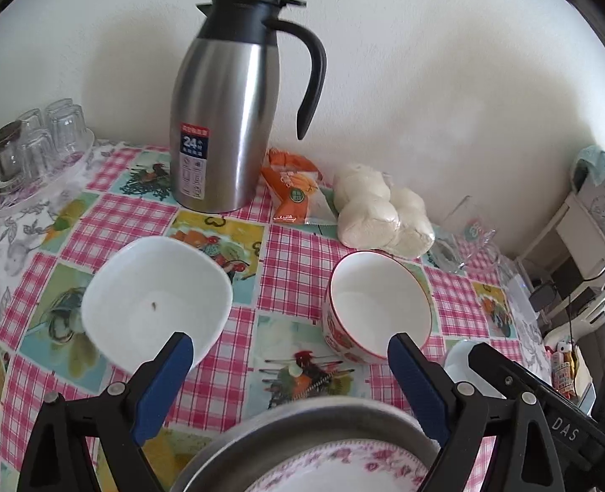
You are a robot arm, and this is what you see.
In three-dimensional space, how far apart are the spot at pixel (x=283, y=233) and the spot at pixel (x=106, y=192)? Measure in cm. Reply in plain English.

About 27 centimetres, straight-line.

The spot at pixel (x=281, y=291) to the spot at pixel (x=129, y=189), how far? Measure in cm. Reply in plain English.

26 centimetres or so.

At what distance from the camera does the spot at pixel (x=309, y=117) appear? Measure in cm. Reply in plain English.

The depth is 25 centimetres.

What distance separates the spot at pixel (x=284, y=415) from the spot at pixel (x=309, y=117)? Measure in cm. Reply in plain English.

Approximately 27 centimetres.

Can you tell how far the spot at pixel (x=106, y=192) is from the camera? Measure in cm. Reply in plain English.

About 28 centimetres.

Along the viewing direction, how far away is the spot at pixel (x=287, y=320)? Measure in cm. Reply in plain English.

Its depth is about 25 centimetres.

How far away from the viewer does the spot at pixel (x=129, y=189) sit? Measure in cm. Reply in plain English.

Close to 30 centimetres.

